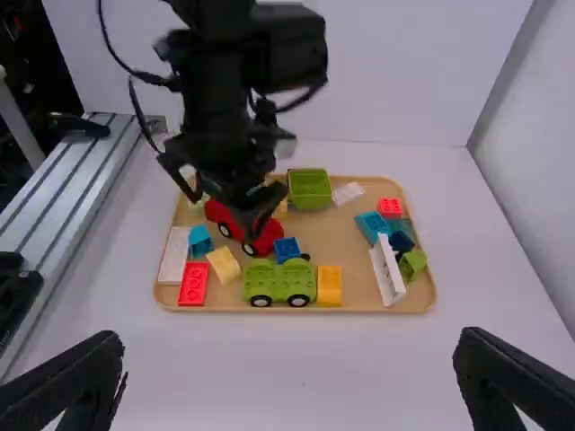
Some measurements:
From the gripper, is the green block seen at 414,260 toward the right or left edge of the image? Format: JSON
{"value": "right"}
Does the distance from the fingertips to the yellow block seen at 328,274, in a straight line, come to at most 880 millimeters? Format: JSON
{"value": true}
